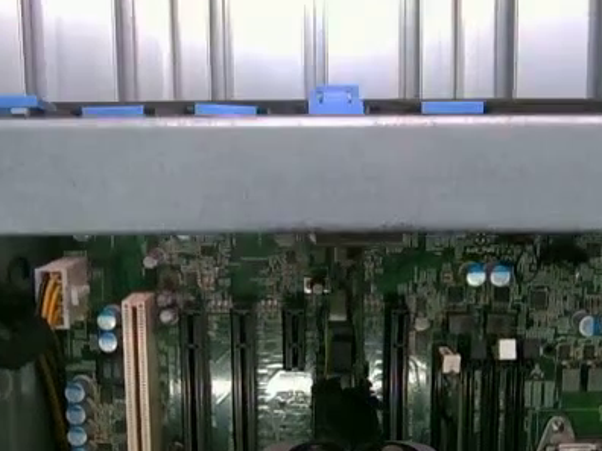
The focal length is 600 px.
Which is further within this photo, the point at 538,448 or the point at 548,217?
the point at 538,448

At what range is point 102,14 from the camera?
250 mm

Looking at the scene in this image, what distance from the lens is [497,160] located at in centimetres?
8.5

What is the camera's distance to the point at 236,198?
0.09 metres

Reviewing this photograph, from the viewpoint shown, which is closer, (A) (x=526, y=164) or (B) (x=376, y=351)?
(A) (x=526, y=164)

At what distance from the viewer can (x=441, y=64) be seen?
249mm

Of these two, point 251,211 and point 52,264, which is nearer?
point 251,211

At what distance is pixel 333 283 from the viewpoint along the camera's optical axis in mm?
240

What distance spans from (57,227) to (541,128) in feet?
0.23

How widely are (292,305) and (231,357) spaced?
3.3 cm

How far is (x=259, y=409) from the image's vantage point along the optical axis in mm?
247

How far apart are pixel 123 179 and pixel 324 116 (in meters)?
0.03

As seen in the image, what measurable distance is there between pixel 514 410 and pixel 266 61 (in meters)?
0.18

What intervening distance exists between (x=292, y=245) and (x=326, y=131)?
0.16 meters

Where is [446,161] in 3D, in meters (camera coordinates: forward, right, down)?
(0.086, 0.021, -0.009)

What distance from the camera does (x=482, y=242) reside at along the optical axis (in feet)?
0.78

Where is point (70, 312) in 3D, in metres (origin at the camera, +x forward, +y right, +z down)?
(0.224, -0.085, 0.032)

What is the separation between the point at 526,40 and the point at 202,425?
0.21 meters

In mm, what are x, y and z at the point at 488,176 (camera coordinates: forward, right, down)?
(86, 27, -7)

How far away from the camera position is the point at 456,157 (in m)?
0.09

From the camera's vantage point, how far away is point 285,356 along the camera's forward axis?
241 mm
